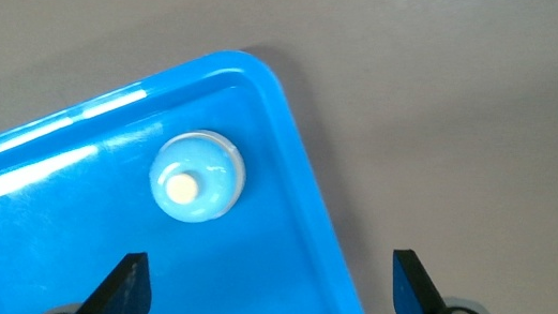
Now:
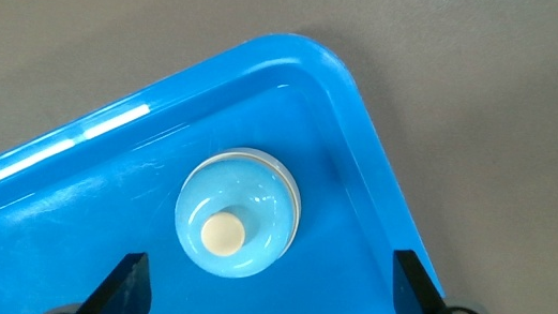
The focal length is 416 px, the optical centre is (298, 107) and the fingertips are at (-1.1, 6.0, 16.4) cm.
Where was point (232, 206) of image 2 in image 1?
[190, 170]
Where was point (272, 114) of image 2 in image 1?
[227, 107]
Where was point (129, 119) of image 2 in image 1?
[120, 105]
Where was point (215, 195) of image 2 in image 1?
[179, 162]
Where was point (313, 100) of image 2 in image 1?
[255, 99]
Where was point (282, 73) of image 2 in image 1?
[233, 78]
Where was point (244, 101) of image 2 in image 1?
[207, 96]
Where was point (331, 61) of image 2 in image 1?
[266, 73]
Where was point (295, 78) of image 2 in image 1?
[242, 82]
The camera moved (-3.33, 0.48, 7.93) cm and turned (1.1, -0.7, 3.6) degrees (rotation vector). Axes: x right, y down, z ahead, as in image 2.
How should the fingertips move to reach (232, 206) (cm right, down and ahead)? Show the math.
Match in image 1: (190, 170)
Lens distortion: small
Corrected for the turn = (190, 170) rotated by (-1.1, 0.7, -3.6) degrees = (199, 184)
Parallax in x = 199 - 232 = -33 px
Pixels from centre = 199 - 298 = -99 px
Depth = (focal length * move right - pixels from centre * move ahead) / parallax = (416 * (-3.33) - (-99) * 7.93) / (-33) = (-1385.28 - (-785.07)) / (-33) = -600.21 / (-33) = 18.2 cm
Right of the camera = (x - centre x) * depth / focal length = (232 - 298) * 18.2 / 416 = -2.9 cm
Down from the camera = (y - centre y) * depth / focal length = (206 - 107) * 18.2 / 416 = 4.3 cm
From the fingertips = (right, down, depth) - fingertips = (-2.9, 4.3, 18.2) - (-1.1, 6.0, 16.4) = (-1.8, -1.7, 1.8) cm
Would the fingertips close on that exact spot? no
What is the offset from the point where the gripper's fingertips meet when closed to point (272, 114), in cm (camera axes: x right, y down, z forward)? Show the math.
Match in image 1: (227, 107)
Lens distortion: small
Corrected for the turn = (227, 107) rotated by (-1.1, 0.7, -3.6) degrees = (233, 119)
Parallax in x = 233 - 272 = -39 px
Pixels from centre = 233 - 298 = -65 px
Depth = (focal length * move right - pixels from centre * move ahead) / parallax = (416 * (-3.33) - (-65) * 7.93) / (-39) = (-1385.28 - (-515.45)) / (-39) = -869.83 / (-39) = 22.3 cm
Right of the camera = (x - centre x) * depth / focal length = (272 - 298) * 22.3 / 416 = -1.4 cm
Down from the camera = (y - centre y) * depth / focal length = (114 - 107) * 22.3 / 416 = 0.4 cm
From the fingertips = (right, down, depth) - fingertips = (-1.4, 0.4, 22.3) - (-1.1, 6.0, 16.4) = (-0.3, -5.6, 5.9) cm
Would the fingertips close on that exact spot? no
